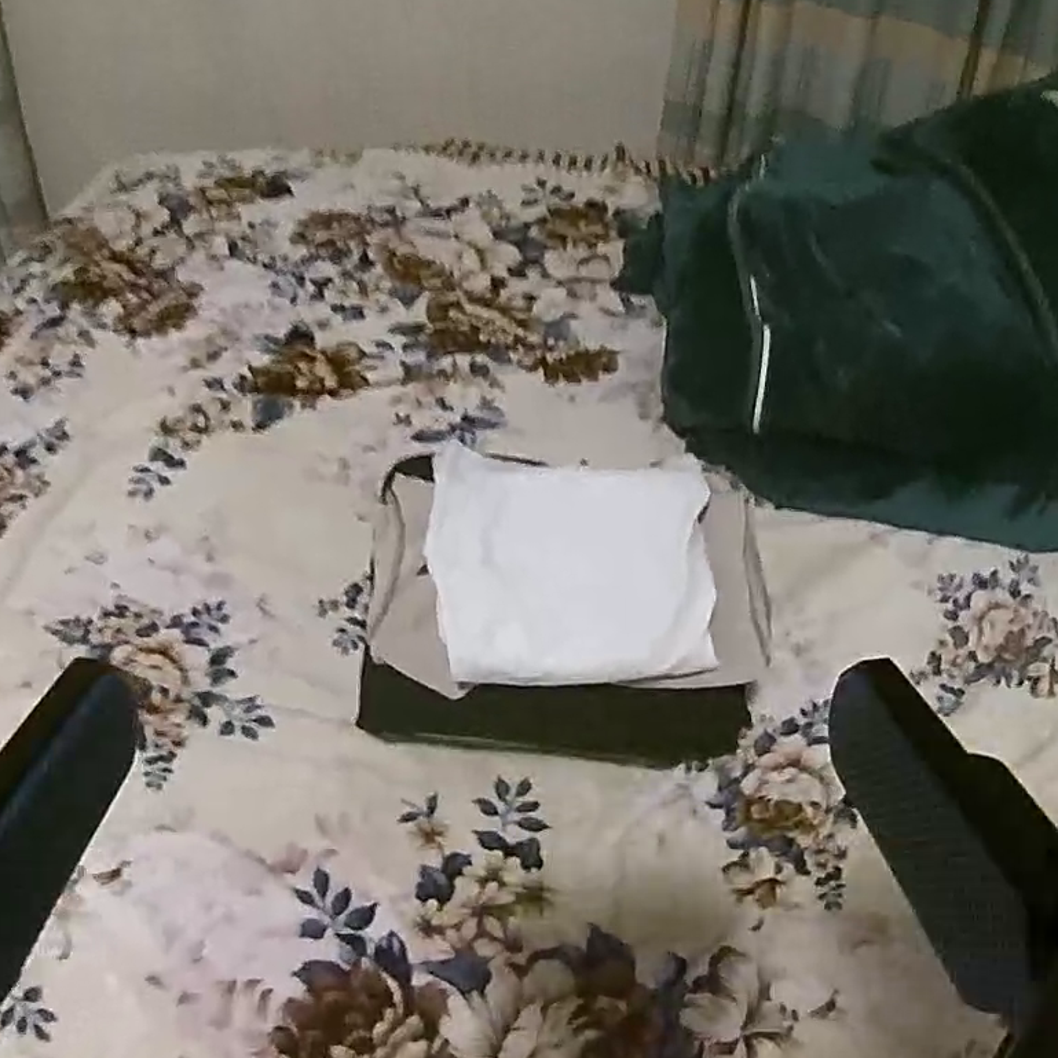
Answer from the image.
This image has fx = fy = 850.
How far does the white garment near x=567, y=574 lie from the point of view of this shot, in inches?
about 23.6 in
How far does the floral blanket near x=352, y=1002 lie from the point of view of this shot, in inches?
about 19.4 in
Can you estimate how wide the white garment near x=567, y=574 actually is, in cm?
about 20.8 cm
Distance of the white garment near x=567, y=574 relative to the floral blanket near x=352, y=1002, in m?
about 0.357 m
